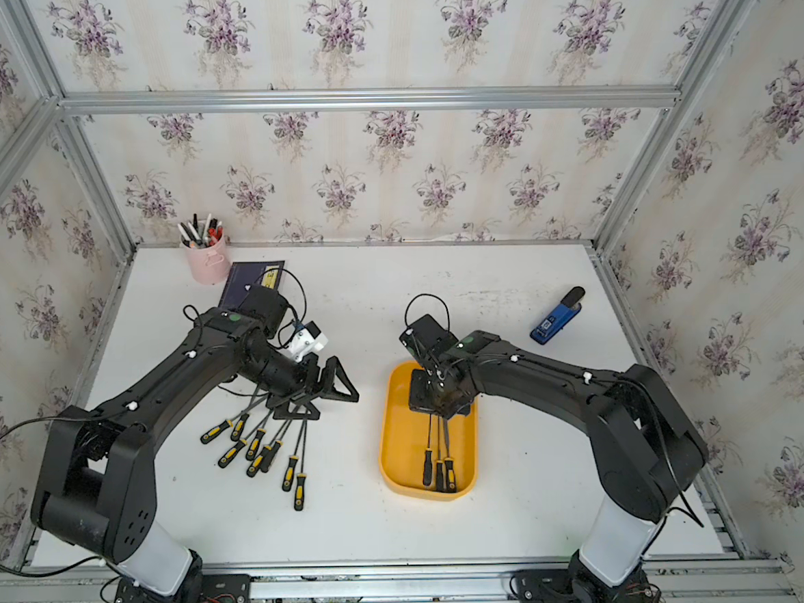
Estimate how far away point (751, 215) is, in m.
0.85
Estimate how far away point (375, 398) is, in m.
0.96
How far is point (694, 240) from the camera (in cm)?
97.8
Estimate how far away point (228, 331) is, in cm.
61.5
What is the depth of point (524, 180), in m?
1.15
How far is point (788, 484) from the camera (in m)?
0.78
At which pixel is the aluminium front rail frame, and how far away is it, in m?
(729, 597), 0.766 m
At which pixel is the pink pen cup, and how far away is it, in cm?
(206, 244), 105.5 cm
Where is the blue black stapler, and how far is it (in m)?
(569, 305), 1.050 m
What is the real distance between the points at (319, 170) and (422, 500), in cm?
71.3
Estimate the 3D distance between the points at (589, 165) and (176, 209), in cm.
95.4
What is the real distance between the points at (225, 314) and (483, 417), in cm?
55.6
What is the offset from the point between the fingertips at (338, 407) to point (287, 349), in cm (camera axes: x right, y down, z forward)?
-7.8, -9.6, -1.8
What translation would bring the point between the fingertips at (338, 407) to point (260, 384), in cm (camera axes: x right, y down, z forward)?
-11.1, -5.0, -7.2
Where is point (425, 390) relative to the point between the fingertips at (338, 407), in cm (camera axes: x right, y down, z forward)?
14.3, -2.3, 2.3
